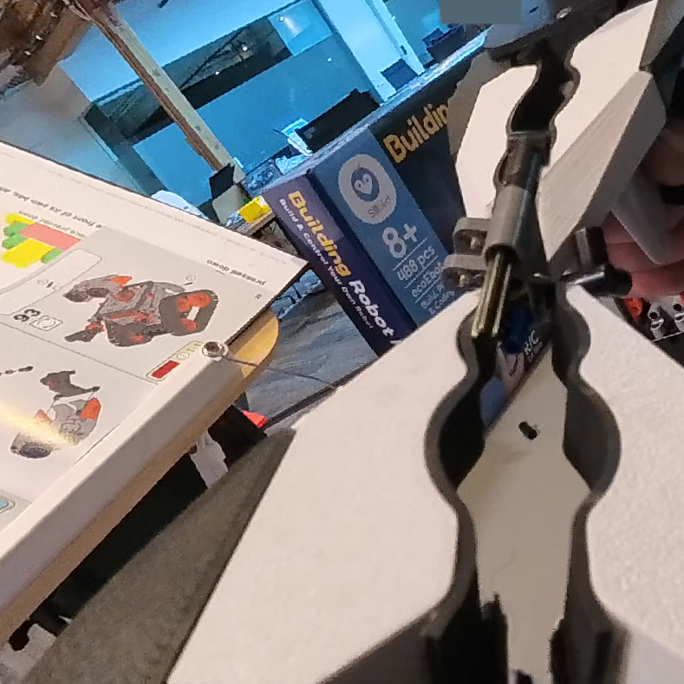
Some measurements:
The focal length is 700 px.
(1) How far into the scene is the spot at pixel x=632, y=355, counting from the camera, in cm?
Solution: about 10.1 cm
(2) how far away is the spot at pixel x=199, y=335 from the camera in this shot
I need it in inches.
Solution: about 17.3 in
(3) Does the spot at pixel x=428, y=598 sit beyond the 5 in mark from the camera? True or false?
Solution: false
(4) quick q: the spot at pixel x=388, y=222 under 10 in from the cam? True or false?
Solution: false
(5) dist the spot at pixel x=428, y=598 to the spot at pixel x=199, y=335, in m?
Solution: about 0.379 m
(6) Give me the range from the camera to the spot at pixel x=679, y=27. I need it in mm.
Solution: about 171 mm
